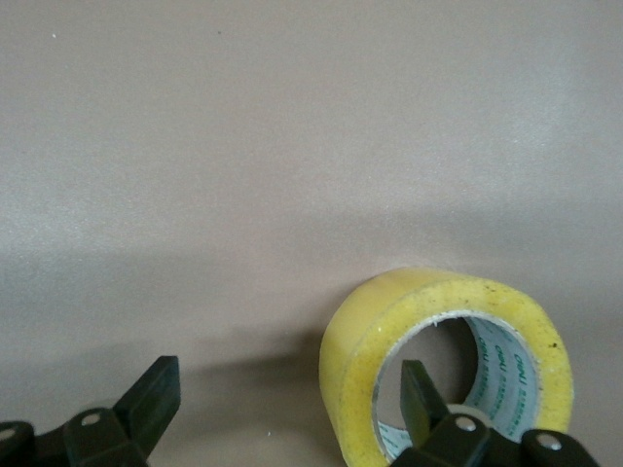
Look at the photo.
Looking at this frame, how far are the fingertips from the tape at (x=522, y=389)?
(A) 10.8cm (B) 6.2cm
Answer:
(A) 10.8cm
